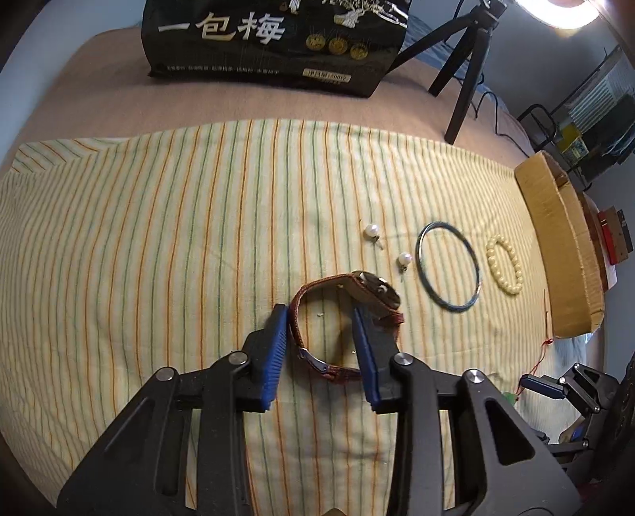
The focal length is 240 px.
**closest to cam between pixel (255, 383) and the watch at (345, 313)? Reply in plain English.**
It looks like pixel (255, 383) is nearer.

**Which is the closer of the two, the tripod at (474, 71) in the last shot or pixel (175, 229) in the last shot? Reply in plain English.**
Pixel (175, 229) in the last shot, I think.

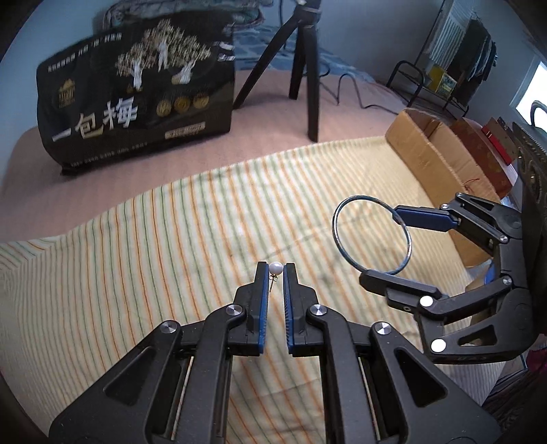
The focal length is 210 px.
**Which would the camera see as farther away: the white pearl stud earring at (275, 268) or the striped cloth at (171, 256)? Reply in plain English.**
The striped cloth is farther.

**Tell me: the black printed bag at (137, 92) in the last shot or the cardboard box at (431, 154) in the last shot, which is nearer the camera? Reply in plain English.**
The black printed bag is nearer.

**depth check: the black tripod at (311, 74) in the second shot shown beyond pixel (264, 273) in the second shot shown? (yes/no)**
yes

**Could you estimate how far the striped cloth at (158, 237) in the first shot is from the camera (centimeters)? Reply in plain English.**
It's 11.6 centimeters away.

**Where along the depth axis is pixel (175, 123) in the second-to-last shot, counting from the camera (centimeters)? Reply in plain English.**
Roughly 14.5 centimeters.

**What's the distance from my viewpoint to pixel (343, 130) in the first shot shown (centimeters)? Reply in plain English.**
18.1 centimeters from the camera.

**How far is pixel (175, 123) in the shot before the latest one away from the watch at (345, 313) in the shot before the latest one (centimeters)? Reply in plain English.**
I'd say 18.1 centimeters.

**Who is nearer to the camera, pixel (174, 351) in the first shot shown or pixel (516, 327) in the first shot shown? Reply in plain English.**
Pixel (174, 351) in the first shot shown.

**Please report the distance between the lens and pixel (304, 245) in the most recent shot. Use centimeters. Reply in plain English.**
Maybe 17.6 centimeters.

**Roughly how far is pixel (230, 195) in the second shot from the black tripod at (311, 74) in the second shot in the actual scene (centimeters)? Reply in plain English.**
It's about 17.6 centimeters.

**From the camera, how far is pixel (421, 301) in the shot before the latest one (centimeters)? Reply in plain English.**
Depth: 14.8 centimeters.

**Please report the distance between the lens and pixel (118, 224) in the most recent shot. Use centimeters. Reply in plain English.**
Roughly 15.1 centimeters from the viewpoint.

